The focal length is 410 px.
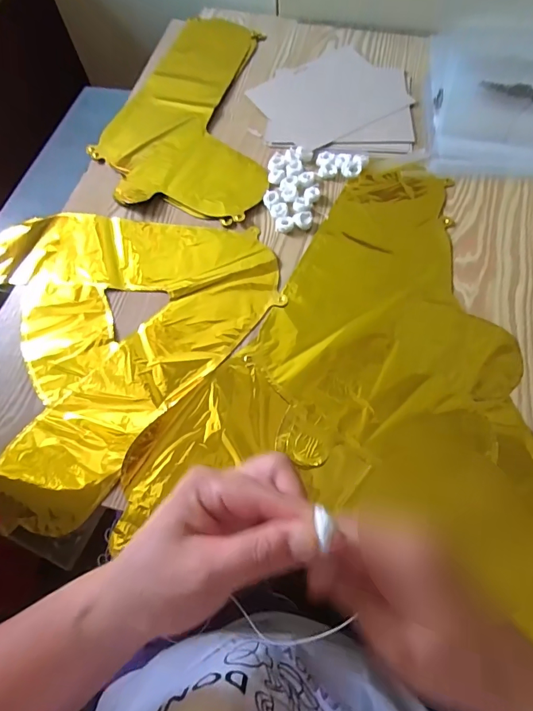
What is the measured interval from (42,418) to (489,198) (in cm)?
57.0

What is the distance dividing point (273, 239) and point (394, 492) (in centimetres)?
31.2

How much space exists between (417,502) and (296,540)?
195 mm

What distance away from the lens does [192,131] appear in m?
0.59

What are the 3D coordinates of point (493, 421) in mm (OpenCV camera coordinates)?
(211, 62, 381)

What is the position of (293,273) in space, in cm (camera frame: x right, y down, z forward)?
(3.1, -9.4, 47.0)

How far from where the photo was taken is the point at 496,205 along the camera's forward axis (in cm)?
50.6

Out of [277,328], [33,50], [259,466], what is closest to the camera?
[259,466]

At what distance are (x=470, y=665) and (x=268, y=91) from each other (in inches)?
27.93

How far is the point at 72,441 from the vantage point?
0.39 m

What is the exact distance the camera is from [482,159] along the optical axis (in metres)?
0.55

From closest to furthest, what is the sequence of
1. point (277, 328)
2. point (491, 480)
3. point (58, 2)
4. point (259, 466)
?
point (259, 466) < point (491, 480) < point (277, 328) < point (58, 2)

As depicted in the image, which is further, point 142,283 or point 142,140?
point 142,140

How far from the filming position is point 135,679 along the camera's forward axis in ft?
1.31

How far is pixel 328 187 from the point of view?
0.53 m

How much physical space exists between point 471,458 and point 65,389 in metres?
0.39

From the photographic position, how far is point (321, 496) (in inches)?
13.96

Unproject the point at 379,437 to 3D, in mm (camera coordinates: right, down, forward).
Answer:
(104, 75, 377)

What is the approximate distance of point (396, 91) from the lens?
0.61 m

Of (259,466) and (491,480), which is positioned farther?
(491,480)

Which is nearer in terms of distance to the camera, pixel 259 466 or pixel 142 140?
pixel 259 466

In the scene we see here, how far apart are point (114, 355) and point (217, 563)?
0.975 feet

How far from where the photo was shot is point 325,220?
504mm
